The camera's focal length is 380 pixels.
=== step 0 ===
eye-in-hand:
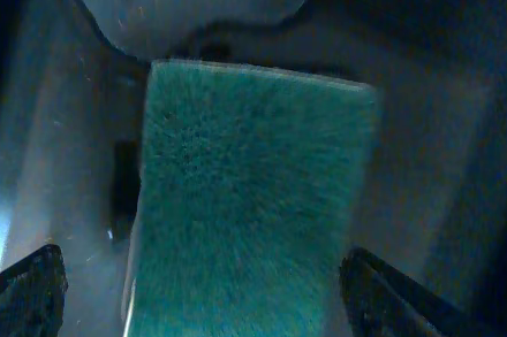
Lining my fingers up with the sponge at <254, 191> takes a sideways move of 1.3 cm right.
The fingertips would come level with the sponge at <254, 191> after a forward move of 0.8 cm.
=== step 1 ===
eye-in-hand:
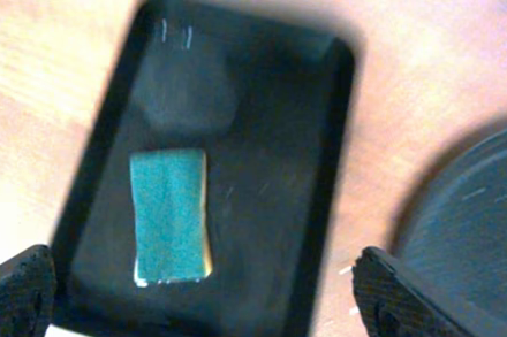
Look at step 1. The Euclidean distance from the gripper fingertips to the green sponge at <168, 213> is 18.8 cm.
